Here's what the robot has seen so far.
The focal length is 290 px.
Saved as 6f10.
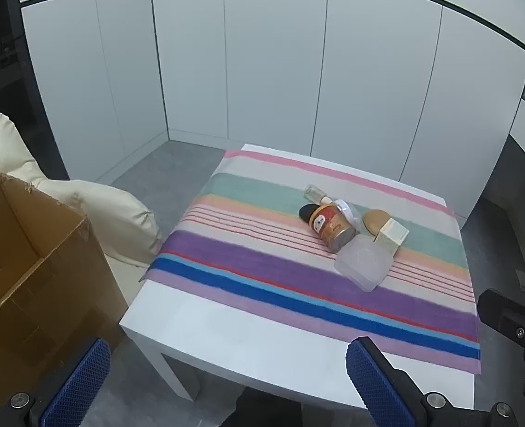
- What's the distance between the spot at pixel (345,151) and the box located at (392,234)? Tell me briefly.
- The distance is about 99.7 cm.
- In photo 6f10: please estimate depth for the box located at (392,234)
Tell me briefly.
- Depth: 44.2 cm.
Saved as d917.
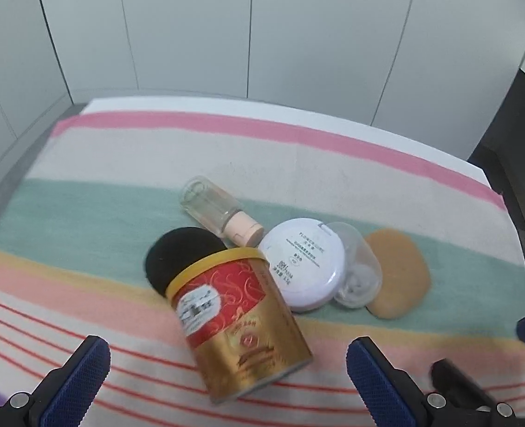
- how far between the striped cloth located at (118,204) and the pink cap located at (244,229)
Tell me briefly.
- It's about 10.7 cm.
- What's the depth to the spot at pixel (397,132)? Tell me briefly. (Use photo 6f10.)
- Looks like 117.9 cm.
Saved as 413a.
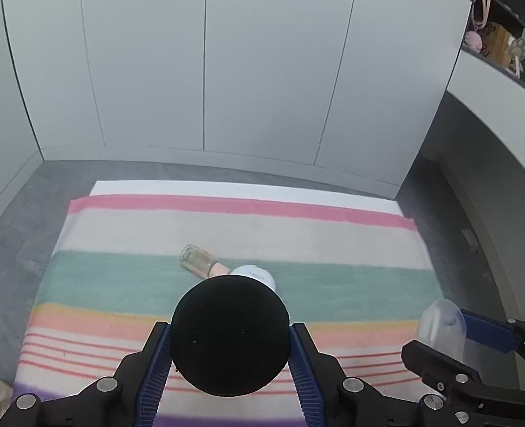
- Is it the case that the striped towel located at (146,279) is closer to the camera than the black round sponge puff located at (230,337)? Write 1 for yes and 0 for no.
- 0
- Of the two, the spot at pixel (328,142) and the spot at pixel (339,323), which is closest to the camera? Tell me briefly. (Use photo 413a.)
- The spot at pixel (339,323) is the nearer one.
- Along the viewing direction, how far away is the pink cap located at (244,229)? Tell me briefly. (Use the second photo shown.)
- 18.2 cm.
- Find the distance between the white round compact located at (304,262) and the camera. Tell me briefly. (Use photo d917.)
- Roughly 16.4 cm from the viewpoint.
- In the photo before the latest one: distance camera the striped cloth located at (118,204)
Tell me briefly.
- That's 20.7 cm.
